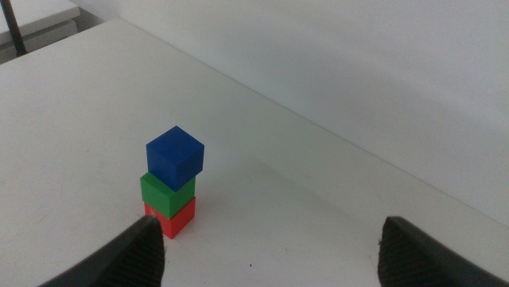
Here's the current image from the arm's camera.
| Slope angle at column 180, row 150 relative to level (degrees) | 1 |
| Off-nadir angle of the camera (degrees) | 46 |
